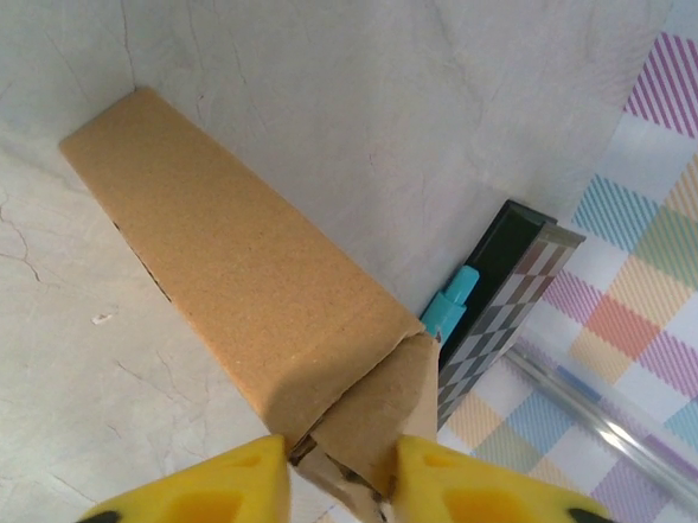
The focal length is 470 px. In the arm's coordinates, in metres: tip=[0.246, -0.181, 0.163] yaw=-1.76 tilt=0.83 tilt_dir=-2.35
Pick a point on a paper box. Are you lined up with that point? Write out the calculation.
Paper box: at (328, 358)
Where the gripper would land, going straight down: (340, 462)
Offset right in the picture ≈ 0.010 m (as if seen from straight overhead; perspective puts the point's pixel left of the landing spot)
Offset up in the picture ≈ 0.010 m
Picture right, in the arm's axes = (cos(yaw), sin(yaw)) = (cos(-1.76), sin(-1.76)) = (-0.188, -0.982)
Picture up, in the arm's axes = (-sin(yaw), cos(yaw)) = (0.982, -0.188)
Move = offset right × picture right + offset up × picture up = 0.010 × (-0.188, -0.982) + 0.010 × (0.982, -0.188) = (0.008, -0.012) m
Goal = tip + move = (0.246, -0.181) + (0.008, -0.012) = (0.254, -0.193) m
Length of the move = √(0.008² + (-0.012)²) = 0.014 m
Lined up (within 0.02 m)? 0.014 < 0.02, so yes
